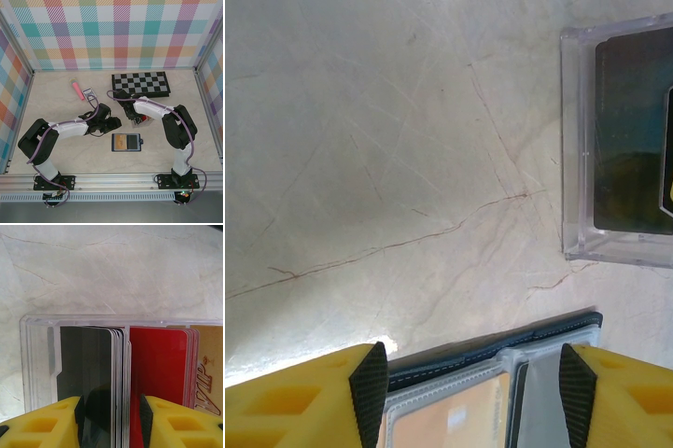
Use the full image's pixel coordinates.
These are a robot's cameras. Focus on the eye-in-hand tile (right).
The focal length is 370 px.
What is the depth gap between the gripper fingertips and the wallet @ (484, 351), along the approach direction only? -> Approximately 4.8cm.
